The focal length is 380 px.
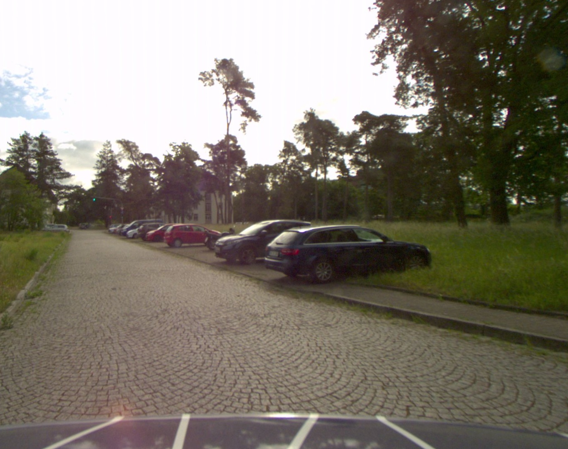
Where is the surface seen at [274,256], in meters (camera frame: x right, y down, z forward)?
(-0.37, 0.85, 10.41)

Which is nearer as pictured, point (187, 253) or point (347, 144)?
point (187, 253)

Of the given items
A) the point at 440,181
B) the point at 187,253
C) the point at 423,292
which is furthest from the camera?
the point at 440,181

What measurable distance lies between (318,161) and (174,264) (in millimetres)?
54362

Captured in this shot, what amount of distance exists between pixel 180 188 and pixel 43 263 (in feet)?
173

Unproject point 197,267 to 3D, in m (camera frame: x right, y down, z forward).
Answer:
(-3.33, 1.62, 13.84)

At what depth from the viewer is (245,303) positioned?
7.85 m

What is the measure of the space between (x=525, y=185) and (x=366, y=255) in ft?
90.3

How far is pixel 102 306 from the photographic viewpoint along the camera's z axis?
23.3ft

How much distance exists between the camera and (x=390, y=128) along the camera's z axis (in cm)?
7070

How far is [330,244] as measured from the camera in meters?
10.2

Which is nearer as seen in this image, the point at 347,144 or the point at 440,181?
the point at 440,181

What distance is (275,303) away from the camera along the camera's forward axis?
807cm

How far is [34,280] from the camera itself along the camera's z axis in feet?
31.9

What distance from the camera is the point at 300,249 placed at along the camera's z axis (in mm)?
9812

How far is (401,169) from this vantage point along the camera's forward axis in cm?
7925

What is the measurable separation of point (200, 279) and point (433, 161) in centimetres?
2277

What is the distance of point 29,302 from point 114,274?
386 centimetres

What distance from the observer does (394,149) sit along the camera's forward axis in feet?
213

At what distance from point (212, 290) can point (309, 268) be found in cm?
244

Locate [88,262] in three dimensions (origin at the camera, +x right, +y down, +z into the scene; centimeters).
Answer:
(-833, 165, 1466)

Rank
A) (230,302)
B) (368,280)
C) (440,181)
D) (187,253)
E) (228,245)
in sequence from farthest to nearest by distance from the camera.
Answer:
(440,181)
(187,253)
(228,245)
(368,280)
(230,302)

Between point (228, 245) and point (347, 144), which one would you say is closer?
point (228, 245)
